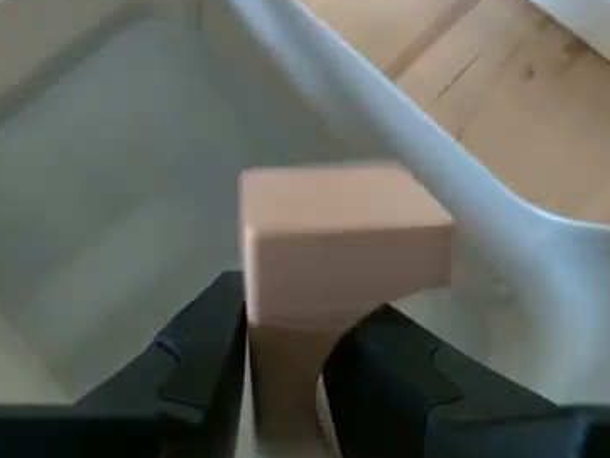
From this vantage point, how far off is the plain tan wooden cube at pixel (x=342, y=240), in centimetres? I'd say 7.8 centimeters.
Say the depth of the surface at (x=409, y=426). Measure in centimetres. Maybe 6.6 centimeters.
I'm wondering how far the surface at (x=107, y=137) is from the plain tan wooden cube at pixel (x=342, y=240). Measure in centimetres. I get 14.2 centimeters.
Give the 3D distance separating the surface at (x=409, y=426) and the surface at (x=242, y=44). Measure in centimetres. I'd say 15.7 centimeters.
What depth would a depth sensor at the camera report for the surface at (x=242, y=44), in centimetres? Roughly 19.1 centimeters from the viewpoint.
